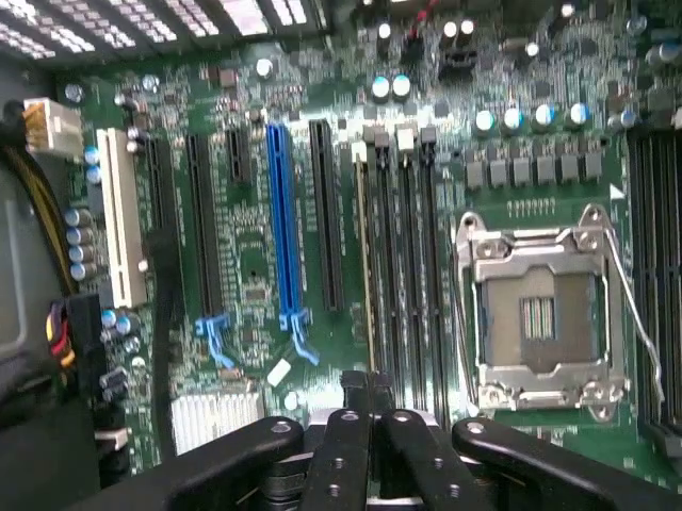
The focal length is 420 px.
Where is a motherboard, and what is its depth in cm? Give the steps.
Location: (396, 197)
Edge pixels: (73, 248), (646, 246)
Size in the image = √((646 − 73)² + (248 − 246)²) = 573 px
Physical size ≈ 27.5 cm
Depth = focal length × physical size / size in the image = 420 × 27.5 / 573 = 20.2 cm
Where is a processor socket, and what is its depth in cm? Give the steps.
Location: (538, 290)
Edge pixels: (534, 230), (548, 406)
Size in the image = √((548 − 534)² + (406 − 230)²) = 177 px
Physical size ≈ 8.3 cm
Depth = focal length × physical size / size in the image = 420 × 8.3 / 177 = 19.7 cm
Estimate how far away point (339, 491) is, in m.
0.074
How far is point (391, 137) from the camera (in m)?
0.199
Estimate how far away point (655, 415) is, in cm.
19.2
